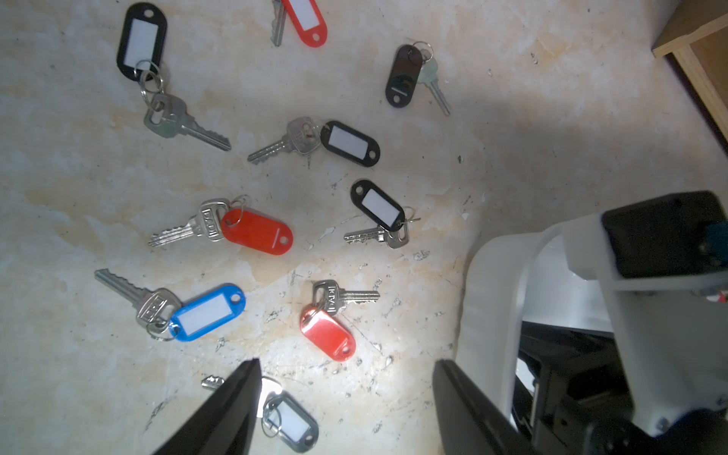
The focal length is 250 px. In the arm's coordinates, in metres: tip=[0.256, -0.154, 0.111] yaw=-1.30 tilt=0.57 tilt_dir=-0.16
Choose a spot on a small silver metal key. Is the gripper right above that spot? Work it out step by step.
Small silver metal key: at (175, 124)
Where the gripper would land: (323, 307)
Error right in the image ≈ -0.097 m
Error up in the image ≈ 0.118 m
Image right, in the arm's axes = (cos(yaw), sin(yaw)) = (cos(-1.30), sin(-1.30)) = (0.267, -0.964)
Image up, in the arm's axes = (-sin(yaw), cos(yaw)) = (0.964, 0.267)
Move = error right × image right + error up × image up = -0.097 × (0.267, -0.964) + 0.118 × (0.964, 0.267) = (0.088, 0.125) m
Target = tip + move = (0.256, -0.154) + (0.088, 0.125) = (0.344, -0.029) m
Length of the move = √(0.088² + 0.125²) = 0.153 m
Lined up (within 0.02 m)? 0.153 ≥ 0.02, so no
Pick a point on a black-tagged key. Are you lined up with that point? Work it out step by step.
Black-tagged key: at (342, 139)
Where the gripper would land: (323, 307)
Error right in the image ≈ 0.014 m
Error up in the image ≈ 0.118 m
Image right, in the arm's axes = (cos(yaw), sin(yaw)) = (cos(-1.30), sin(-1.30)) = (0.267, -0.964)
Image up, in the arm's axes = (-sin(yaw), cos(yaw)) = (0.964, 0.267)
Move = error right × image right + error up × image up = 0.014 × (0.267, -0.964) + 0.118 × (0.964, 0.267) = (0.117, 0.018) m
Target = tip + move = (0.256, -0.154) + (0.117, 0.018) = (0.373, -0.136) m
Length of the move = √(0.117² + 0.018²) = 0.118 m
Lined up (within 0.02 m)? 0.118 ≥ 0.02, so no
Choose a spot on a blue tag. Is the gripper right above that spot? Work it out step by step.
Blue tag: at (218, 307)
Where the gripper would land: (323, 307)
Error right in the image ≈ -0.069 m
Error up in the image ≈ 0.005 m
Image right, in the arm's axes = (cos(yaw), sin(yaw)) = (cos(-1.30), sin(-1.30)) = (0.267, -0.964)
Image up, in the arm's axes = (-sin(yaw), cos(yaw)) = (0.964, 0.267)
Move = error right × image right + error up × image up = -0.069 × (0.267, -0.964) + 0.005 × (0.964, 0.267) = (-0.014, 0.068) m
Target = tip + move = (0.256, -0.154) + (-0.014, 0.068) = (0.242, -0.086) m
Length of the move = √((-0.014)² + 0.068²) = 0.069 m
Lined up (within 0.02 m)? 0.069 ≥ 0.02, so no
